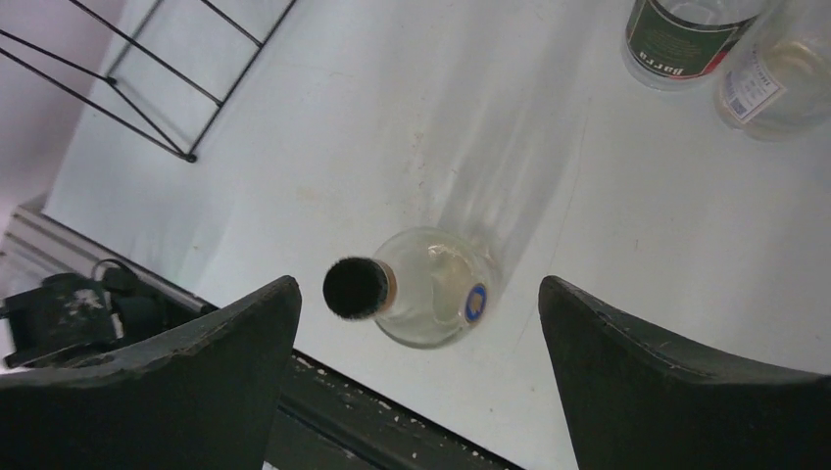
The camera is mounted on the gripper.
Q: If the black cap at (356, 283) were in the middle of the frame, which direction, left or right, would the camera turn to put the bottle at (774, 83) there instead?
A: right
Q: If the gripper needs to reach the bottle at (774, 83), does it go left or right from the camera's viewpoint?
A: right
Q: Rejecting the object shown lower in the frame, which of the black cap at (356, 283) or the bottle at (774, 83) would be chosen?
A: the bottle
